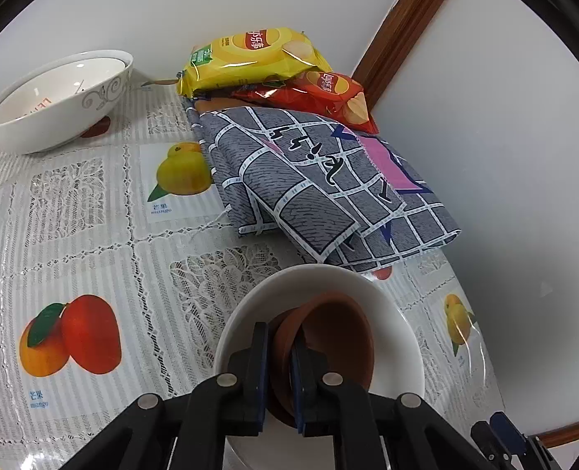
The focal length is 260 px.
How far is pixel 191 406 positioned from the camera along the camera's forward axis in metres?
0.055

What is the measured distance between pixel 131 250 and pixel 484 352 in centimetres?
41.1

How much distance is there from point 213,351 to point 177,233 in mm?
90

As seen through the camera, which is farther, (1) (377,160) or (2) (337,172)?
(1) (377,160)

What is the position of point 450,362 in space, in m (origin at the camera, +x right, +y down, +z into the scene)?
(0.178, 0.130, 0.210)

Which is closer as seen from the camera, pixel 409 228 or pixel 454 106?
pixel 409 228

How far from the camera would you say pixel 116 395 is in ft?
0.330

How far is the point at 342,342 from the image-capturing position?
0.129 m

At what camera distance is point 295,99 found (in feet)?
1.003

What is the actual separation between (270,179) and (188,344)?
0.386ft

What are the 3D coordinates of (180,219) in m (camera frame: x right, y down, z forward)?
(-0.084, -0.014, 0.186)

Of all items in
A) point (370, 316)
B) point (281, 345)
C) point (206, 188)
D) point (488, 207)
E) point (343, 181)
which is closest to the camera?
point (281, 345)

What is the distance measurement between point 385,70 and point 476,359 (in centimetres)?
53.7

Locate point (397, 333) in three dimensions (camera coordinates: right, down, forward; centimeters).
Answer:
(6.7, 5.8, 13.8)

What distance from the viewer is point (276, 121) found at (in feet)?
0.779

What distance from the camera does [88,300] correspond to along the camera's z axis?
4.87 inches

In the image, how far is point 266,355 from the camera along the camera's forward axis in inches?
3.49

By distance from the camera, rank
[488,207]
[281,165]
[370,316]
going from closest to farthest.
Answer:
[370,316] < [281,165] < [488,207]

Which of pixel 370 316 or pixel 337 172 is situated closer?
pixel 370 316

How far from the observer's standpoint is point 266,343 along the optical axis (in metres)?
0.096

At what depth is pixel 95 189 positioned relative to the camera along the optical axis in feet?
0.551

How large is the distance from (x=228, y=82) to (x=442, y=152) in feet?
1.239

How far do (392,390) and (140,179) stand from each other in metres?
0.250
